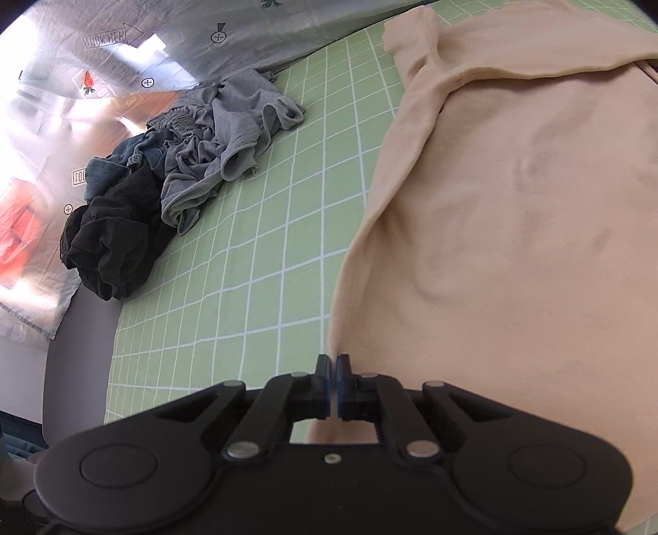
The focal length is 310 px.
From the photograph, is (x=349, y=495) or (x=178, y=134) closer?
(x=349, y=495)

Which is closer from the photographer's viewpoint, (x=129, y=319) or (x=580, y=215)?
(x=580, y=215)

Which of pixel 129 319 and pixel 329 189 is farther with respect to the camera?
pixel 129 319

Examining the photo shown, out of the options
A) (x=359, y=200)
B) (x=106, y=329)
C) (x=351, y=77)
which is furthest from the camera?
(x=106, y=329)

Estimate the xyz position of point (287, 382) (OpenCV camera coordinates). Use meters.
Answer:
(-0.015, 0.030, 0.090)

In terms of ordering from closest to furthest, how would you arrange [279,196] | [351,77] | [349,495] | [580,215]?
[349,495] < [580,215] < [279,196] < [351,77]

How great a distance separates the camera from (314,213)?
25.1cm

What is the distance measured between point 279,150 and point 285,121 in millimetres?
37

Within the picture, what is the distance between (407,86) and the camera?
9.21 inches

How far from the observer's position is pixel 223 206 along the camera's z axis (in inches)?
13.78

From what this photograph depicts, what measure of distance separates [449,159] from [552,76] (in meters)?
0.128

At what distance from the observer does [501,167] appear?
164mm

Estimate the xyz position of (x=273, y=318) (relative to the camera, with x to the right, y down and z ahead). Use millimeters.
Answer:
(-48, 25, 232)

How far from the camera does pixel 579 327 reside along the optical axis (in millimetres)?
109

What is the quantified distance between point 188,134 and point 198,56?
19.7 cm

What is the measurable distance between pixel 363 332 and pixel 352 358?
0.015 meters

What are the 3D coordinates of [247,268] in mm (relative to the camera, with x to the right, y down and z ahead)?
(-81, -16, 273)

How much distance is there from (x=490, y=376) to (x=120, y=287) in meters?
0.491

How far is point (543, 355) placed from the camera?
117 millimetres

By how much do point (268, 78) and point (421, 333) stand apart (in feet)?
1.659

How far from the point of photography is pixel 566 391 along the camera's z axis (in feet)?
0.334

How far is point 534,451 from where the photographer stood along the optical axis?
0.047 metres

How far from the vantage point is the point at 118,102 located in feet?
1.618
